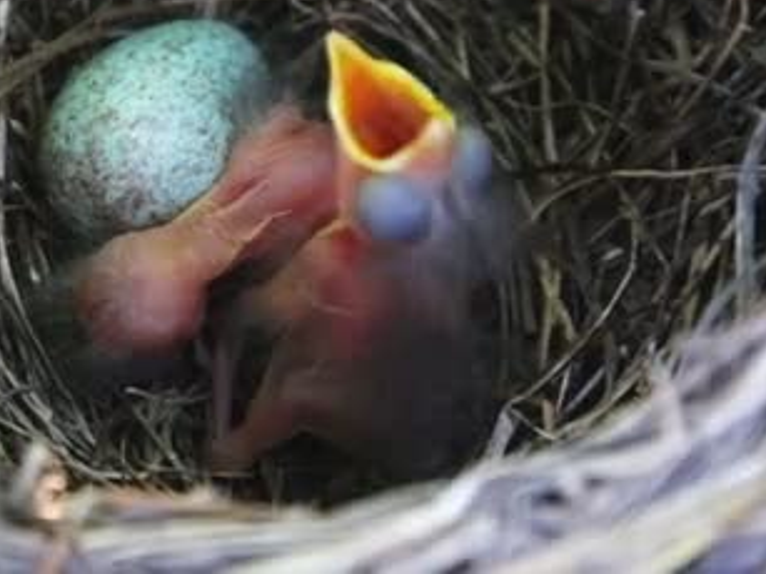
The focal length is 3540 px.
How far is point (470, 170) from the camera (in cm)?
38.2
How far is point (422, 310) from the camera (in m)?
0.383
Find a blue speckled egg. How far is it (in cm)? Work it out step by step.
Location: (150, 126)
Endpoints: (56, 210), (245, 36)
Size in pixels = sqrt((245 - 56)**2 + (210 - 36)**2) = 257 px
Real size ~ 3.0 cm
Distance = focal length * real size / size in pixels = 3540 * 3.0 / 257 = 41.3 cm
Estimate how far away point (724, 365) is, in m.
0.318
